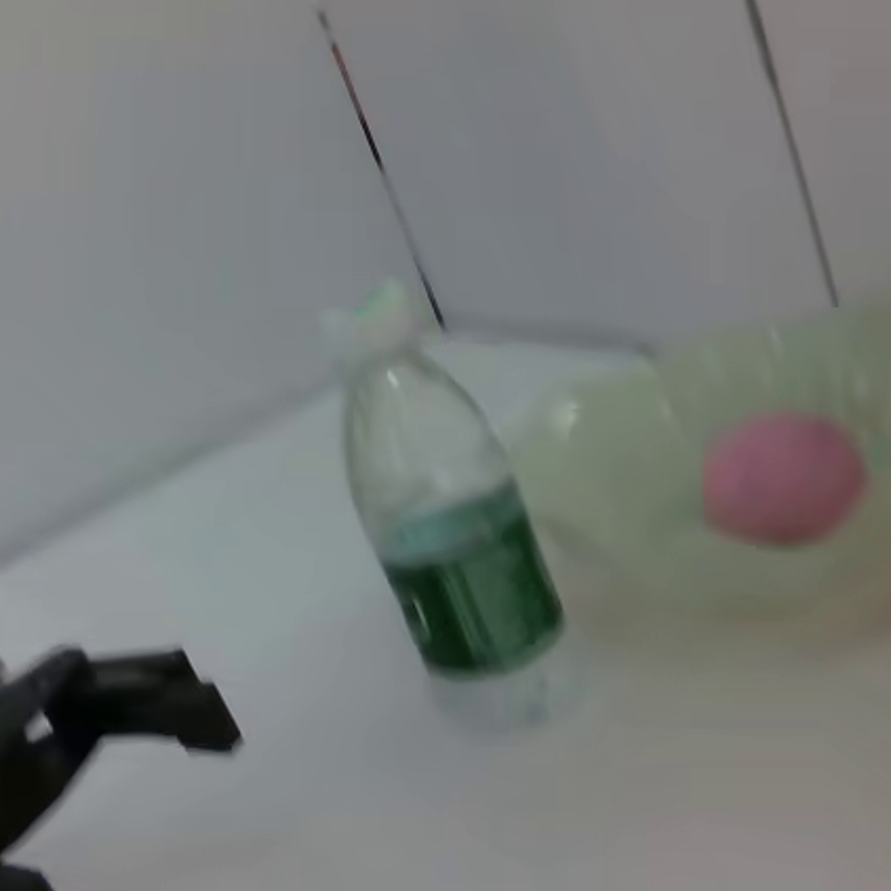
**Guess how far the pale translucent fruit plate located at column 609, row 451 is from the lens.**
Maybe 24.4 inches.

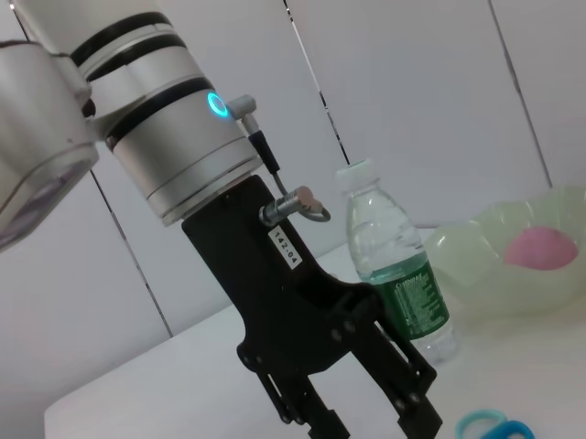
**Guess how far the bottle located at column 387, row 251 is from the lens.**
Maybe 17.5 inches.

